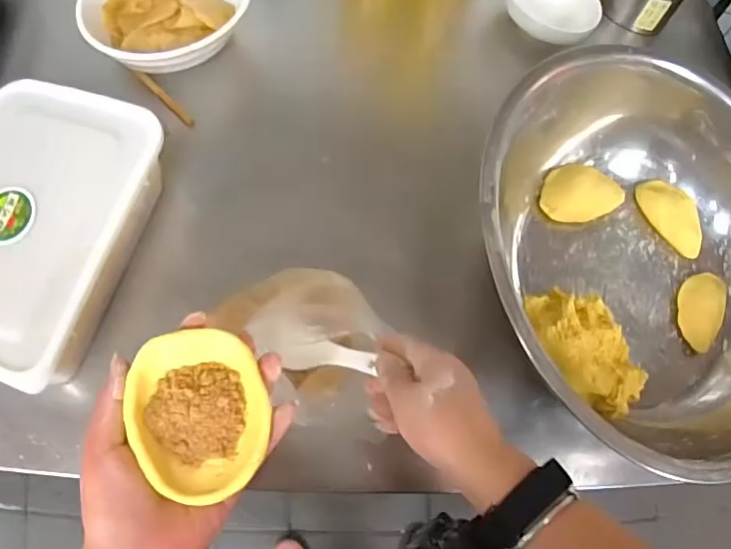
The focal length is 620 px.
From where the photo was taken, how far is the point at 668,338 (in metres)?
0.598

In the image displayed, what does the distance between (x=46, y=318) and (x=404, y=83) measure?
558 millimetres

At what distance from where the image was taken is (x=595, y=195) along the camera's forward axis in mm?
620

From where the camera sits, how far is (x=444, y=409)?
38.1 cm

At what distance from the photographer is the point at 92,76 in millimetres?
675

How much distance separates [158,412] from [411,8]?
0.693 meters

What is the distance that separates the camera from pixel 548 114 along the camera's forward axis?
575 mm

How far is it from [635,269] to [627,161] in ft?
0.416

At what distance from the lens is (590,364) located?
1.688 feet

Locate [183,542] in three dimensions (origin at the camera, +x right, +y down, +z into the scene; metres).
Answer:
(-0.094, 0.141, 0.293)

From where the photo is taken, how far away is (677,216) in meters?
0.624

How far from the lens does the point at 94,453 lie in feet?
0.933

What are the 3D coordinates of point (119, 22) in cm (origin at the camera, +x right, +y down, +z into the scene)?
(-26.2, -28.9, 60.7)

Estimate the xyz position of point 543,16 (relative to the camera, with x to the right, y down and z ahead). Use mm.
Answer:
(221, -312, 677)

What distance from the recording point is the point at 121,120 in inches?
19.89
